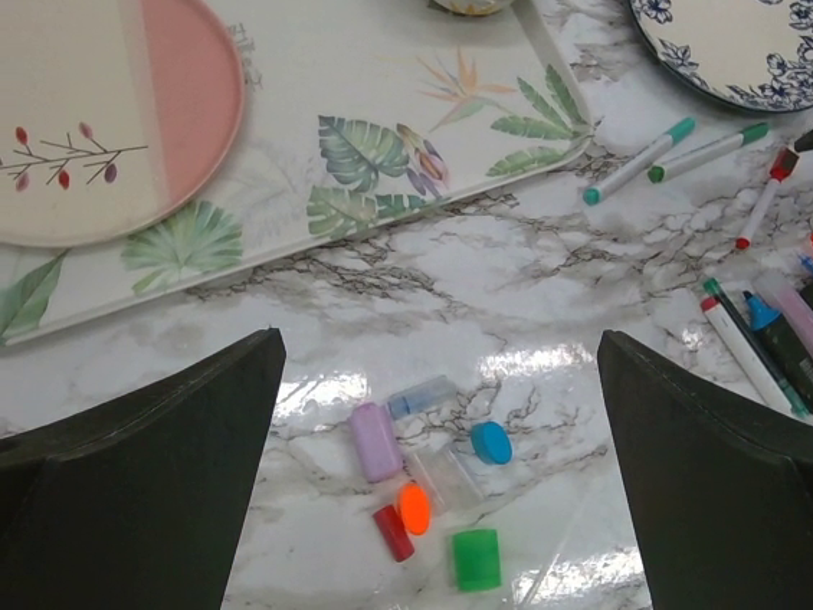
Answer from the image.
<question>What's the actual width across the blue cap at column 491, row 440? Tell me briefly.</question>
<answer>About 2.2 centimeters across.</answer>
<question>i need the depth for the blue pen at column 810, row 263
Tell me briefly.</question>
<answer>The blue pen at column 810, row 263 sits about 42.9 centimeters away.</answer>
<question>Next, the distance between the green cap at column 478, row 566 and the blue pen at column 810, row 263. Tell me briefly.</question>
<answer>33.0 centimeters or so.</answer>
